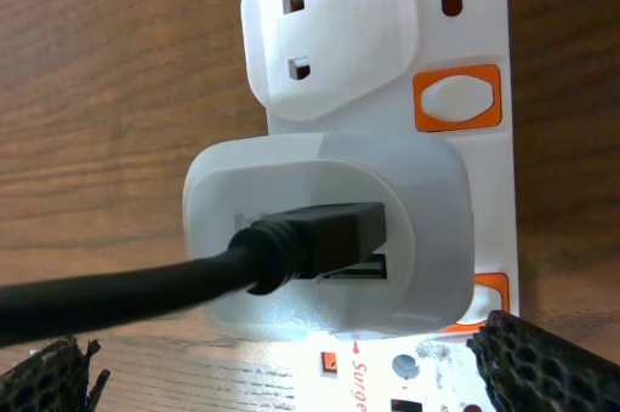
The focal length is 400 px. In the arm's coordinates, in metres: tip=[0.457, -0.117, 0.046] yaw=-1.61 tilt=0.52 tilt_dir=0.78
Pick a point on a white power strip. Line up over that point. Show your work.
White power strip: at (370, 66)
Where the gripper would land: (326, 297)
Offset right in the image: about 0.019 m
Offset up in the image: about 0.073 m
Image right, in the arm's axes = (cos(yaw), sin(yaw)) = (cos(-1.61), sin(-1.61)) = (-0.039, -0.999)
Image up, in the arm's axes = (-sin(yaw), cos(yaw)) = (0.999, -0.039)
Move = offset right * image right + offset up * image up = 0.019 * (-0.039, -0.999) + 0.073 * (0.999, -0.039) = (0.072, -0.022) m
Goal = tip + move = (0.457, -0.117) + (0.072, -0.022) = (0.529, -0.139) m
Distance to move = sqrt(0.072^2 + (-0.022)^2) = 0.075 m
Already lined up (within 0.02 m)? 0.075 >= 0.02, so no
